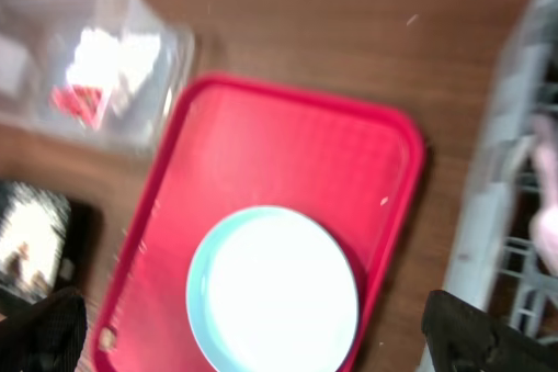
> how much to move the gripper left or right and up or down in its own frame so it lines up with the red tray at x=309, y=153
0.058 m to the right, 0.068 m down
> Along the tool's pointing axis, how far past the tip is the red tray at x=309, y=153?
Around 0.292 m
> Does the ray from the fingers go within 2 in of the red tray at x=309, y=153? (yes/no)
No
